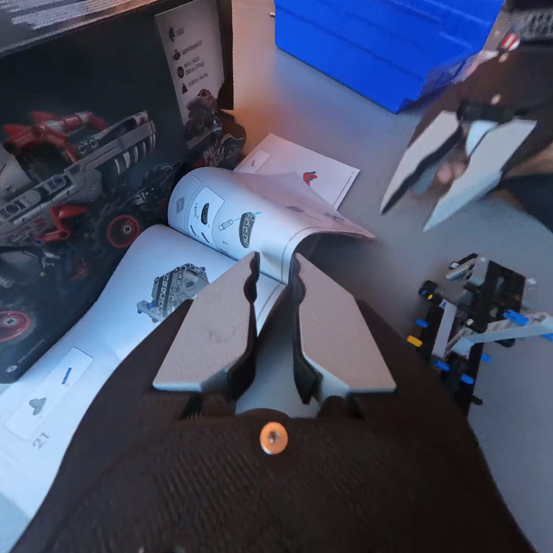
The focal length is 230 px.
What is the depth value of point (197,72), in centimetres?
about 16.5 cm
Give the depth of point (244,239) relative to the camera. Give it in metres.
about 0.172 m
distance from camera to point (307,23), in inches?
about 14.3 in
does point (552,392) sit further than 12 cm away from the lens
yes
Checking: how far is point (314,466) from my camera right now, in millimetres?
about 46 mm
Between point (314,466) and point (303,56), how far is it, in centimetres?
about 55.0 cm
